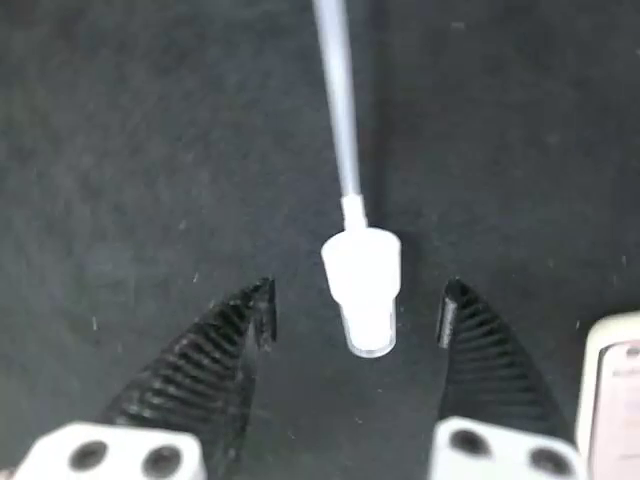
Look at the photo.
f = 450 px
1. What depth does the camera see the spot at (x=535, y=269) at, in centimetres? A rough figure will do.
roughly 16 cm
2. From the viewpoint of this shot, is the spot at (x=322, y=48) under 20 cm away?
yep
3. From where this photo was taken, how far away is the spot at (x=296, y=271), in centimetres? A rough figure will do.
roughly 16 cm
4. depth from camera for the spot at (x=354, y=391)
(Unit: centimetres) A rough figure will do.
roughly 19 cm
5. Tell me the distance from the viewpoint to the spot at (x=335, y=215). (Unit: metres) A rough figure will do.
roughly 0.15 m
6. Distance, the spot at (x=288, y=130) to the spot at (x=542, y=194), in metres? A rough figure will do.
roughly 0.08 m
